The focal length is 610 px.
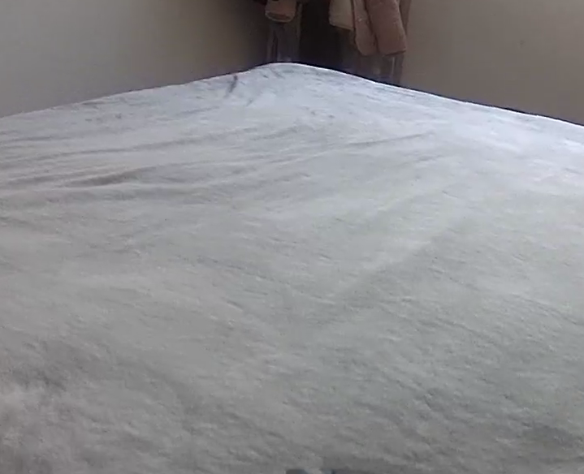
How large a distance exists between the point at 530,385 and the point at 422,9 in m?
2.27

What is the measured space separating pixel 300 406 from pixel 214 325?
7.3cm

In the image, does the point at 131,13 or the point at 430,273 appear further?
the point at 131,13

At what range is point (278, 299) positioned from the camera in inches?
12.13

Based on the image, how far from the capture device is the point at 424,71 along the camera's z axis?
2308 millimetres

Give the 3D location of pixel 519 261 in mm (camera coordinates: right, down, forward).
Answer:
(150, 13, 383)

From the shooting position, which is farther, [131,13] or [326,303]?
[131,13]

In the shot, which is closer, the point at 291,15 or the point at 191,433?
the point at 191,433

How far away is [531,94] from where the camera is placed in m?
2.13

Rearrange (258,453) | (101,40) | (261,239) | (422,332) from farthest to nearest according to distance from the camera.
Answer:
(101,40) → (261,239) → (422,332) → (258,453)

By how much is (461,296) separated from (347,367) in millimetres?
103

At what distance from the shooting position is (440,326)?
28.7 cm

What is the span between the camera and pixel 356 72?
232.3 cm

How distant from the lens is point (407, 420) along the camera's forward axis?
21.6 cm

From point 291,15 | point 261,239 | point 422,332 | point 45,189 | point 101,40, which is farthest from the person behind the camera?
point 291,15

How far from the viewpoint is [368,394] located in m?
0.23

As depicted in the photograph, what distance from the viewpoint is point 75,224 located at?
0.41 metres

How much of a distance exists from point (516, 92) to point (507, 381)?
2153 mm

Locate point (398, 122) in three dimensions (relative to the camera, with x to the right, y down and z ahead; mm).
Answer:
(156, -173, 888)

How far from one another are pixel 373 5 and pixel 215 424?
2.20 meters

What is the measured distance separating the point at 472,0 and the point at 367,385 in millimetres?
2258

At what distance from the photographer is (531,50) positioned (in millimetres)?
2095

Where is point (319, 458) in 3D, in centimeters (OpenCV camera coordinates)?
(0.9, 7.4, 19.4)
